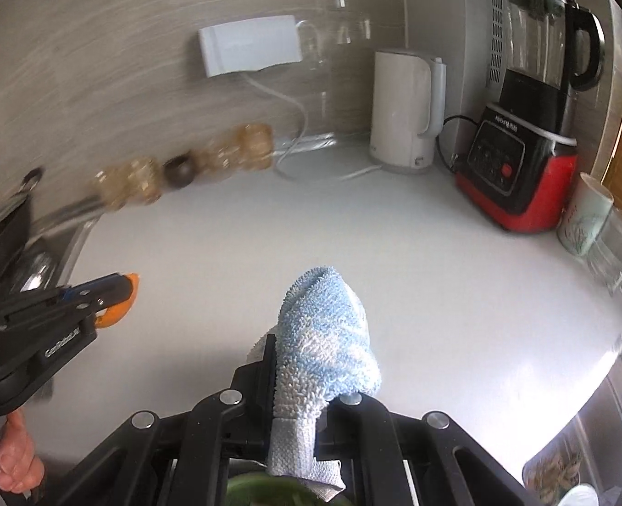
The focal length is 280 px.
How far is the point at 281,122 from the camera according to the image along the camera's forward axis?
0.600 m

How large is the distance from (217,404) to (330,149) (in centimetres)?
65.9

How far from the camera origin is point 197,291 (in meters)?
0.349

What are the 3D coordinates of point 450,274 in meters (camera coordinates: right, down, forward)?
(0.190, 0.026, 0.351)

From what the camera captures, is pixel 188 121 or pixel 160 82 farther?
pixel 188 121

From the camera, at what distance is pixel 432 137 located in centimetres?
45.3

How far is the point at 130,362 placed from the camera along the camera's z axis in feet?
0.885

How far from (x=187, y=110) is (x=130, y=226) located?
10.79 inches

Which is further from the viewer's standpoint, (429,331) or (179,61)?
(179,61)

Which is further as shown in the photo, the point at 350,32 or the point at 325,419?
the point at 350,32

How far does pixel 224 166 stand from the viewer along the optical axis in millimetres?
556

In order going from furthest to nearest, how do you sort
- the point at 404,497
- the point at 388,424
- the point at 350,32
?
the point at 350,32
the point at 388,424
the point at 404,497

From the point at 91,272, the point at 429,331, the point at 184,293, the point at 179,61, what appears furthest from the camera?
the point at 179,61

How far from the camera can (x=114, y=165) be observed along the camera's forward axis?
519 mm

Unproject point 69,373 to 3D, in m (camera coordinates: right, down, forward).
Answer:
(-0.320, 0.156, 0.247)

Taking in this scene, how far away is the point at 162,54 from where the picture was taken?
0.412 metres

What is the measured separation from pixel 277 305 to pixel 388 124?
16.30 inches

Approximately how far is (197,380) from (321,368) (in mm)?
237

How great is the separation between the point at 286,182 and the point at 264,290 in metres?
0.270

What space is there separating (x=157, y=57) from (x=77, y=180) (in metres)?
0.355

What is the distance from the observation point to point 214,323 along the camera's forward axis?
311 millimetres

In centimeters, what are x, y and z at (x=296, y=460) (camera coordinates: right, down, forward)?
(-0.3, 5.5, 6.1)

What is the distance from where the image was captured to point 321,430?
6.6 cm
